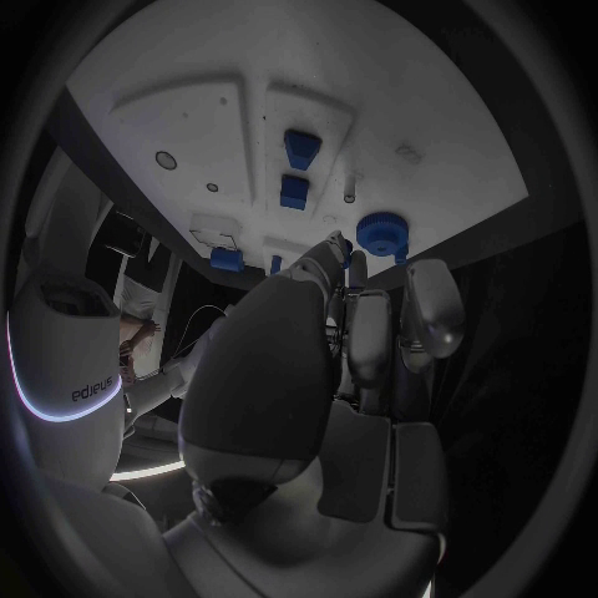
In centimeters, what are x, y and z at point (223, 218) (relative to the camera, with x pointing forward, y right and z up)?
(20.5, -10.5, 8.7)

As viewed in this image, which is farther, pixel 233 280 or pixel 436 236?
pixel 233 280

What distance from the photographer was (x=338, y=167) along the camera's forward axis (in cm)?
11.7

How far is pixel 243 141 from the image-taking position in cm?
9.6

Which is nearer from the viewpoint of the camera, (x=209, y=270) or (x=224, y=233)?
(x=224, y=233)

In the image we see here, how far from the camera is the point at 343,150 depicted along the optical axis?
0.102m

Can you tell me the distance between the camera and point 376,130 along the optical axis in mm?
82

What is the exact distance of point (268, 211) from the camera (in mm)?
170

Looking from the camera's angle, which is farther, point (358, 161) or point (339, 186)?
point (339, 186)

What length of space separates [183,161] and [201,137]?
0.034 meters

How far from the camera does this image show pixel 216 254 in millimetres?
292

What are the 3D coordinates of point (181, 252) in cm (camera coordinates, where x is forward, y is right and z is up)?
(39.3, -33.1, 10.4)

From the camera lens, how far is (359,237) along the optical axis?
0.181m

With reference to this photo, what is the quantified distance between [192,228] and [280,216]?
0.427ft

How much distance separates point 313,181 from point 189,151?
4.08 inches

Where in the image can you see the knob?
[383, 232]

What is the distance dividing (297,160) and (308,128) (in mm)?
19

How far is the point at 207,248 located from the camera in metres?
0.315
